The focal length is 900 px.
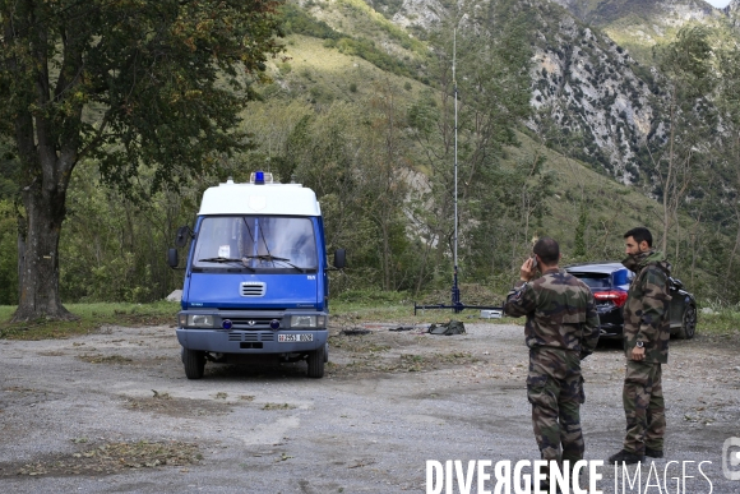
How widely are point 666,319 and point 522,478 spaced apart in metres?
1.91

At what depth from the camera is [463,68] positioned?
48.6 metres

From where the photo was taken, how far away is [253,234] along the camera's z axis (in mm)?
13033

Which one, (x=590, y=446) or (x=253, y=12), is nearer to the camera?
(x=590, y=446)

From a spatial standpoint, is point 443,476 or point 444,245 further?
point 444,245

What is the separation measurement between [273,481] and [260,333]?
18.0ft

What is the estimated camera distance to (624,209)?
61.5m

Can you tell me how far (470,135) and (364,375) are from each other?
37741 millimetres

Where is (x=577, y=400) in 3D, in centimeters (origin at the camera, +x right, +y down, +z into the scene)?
(151, 111, 657)

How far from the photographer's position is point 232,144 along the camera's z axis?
24731mm

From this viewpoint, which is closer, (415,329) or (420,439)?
(420,439)

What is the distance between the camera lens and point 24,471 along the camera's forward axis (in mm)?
7123

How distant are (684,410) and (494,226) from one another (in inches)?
1690

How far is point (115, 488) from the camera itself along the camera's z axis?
6.59m

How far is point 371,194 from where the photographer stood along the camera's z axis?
156ft

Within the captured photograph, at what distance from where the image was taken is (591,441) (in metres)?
8.61

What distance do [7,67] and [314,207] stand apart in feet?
39.4

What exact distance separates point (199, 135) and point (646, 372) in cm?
1799

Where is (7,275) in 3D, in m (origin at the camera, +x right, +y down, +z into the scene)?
(-28.58, 2.21, 71.36)

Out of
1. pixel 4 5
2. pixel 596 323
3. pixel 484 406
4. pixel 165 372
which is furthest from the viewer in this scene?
pixel 4 5

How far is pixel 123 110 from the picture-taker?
22664 mm

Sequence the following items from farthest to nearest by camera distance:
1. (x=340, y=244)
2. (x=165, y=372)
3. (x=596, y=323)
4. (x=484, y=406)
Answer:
(x=340, y=244)
(x=165, y=372)
(x=484, y=406)
(x=596, y=323)

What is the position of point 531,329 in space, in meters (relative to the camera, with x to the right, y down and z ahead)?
(1.18, 0.61, 6.63)
